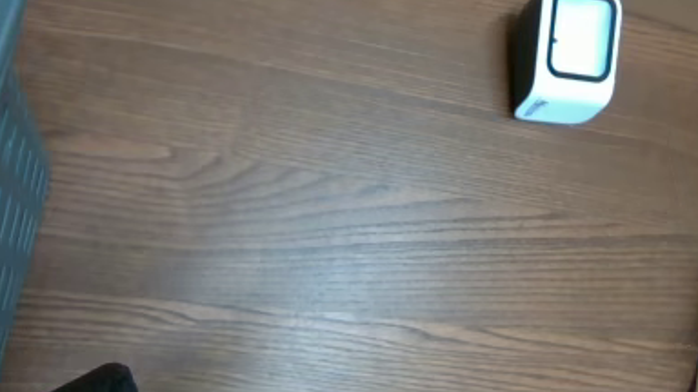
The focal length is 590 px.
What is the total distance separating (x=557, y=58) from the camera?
1.736 ft

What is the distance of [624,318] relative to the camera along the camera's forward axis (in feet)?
1.883

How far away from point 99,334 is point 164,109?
18.2cm

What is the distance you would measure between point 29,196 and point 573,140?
0.483 meters

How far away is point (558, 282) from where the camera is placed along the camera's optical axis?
1.852 feet

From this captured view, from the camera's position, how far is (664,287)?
1.943 ft

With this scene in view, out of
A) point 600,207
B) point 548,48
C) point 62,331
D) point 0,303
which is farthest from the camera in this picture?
point 600,207

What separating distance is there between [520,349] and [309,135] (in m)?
0.279

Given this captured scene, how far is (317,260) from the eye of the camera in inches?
20.26

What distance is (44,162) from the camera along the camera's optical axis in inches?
17.34

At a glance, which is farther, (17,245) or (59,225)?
(59,225)

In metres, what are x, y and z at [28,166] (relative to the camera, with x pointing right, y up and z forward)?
(-0.194, 0.019, 0.392)

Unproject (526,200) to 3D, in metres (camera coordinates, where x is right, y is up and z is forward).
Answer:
(0.178, -0.005, 0.573)

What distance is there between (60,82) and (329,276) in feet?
0.859

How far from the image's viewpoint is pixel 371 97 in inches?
21.86

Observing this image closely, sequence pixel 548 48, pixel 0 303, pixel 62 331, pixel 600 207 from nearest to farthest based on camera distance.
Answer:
pixel 0 303 → pixel 62 331 → pixel 548 48 → pixel 600 207

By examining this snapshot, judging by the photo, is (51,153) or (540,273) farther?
(540,273)

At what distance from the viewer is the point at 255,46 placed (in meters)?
0.539

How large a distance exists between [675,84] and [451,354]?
0.422m

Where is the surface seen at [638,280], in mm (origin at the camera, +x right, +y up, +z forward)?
(306, -90, 587)

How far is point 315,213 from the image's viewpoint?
1.713 feet

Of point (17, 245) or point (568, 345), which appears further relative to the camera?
point (568, 345)

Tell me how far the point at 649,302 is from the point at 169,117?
50.0 cm
